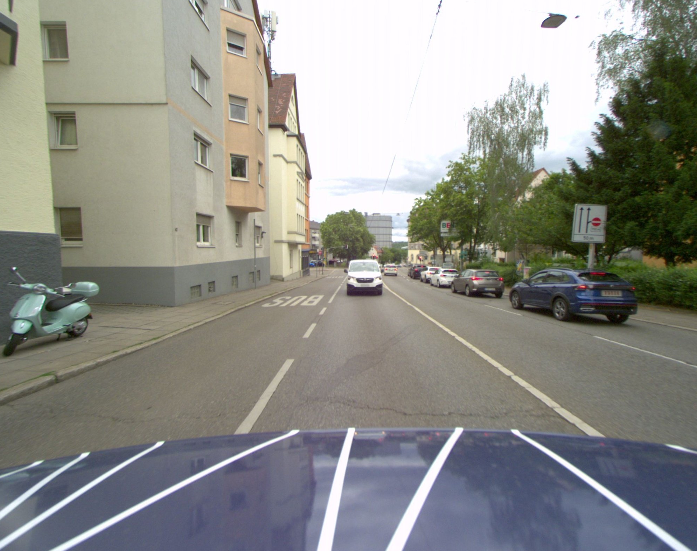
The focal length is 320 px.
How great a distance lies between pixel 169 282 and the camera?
1107 centimetres

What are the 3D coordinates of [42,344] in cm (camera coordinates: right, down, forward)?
(-541, 121, 571)

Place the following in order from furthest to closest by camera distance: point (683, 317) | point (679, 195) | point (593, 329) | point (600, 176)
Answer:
1. point (600, 176)
2. point (679, 195)
3. point (683, 317)
4. point (593, 329)

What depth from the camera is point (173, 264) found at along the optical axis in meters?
11.1

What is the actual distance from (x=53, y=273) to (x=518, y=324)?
469 inches

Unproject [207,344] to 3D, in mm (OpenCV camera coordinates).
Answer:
(-3153, 1519, 7134)

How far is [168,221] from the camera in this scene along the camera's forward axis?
1089 cm

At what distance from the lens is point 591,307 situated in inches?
323

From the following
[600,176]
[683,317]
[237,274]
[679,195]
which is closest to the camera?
[683,317]

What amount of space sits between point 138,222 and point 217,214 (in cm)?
397

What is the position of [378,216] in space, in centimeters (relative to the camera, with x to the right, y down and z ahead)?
(353, -707, 3792)

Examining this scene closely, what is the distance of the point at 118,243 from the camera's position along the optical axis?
10969 millimetres

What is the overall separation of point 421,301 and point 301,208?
2104cm

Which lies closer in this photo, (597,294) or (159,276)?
(597,294)

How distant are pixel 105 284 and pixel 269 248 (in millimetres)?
12524

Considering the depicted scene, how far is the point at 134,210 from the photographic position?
35.6 ft

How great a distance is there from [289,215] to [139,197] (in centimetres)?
1994

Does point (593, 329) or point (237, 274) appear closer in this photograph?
point (593, 329)

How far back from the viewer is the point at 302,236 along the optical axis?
33.7 metres

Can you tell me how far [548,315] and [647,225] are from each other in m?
10.1

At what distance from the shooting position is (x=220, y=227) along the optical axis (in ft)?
48.8

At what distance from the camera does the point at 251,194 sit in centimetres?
1600

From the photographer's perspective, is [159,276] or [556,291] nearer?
[556,291]
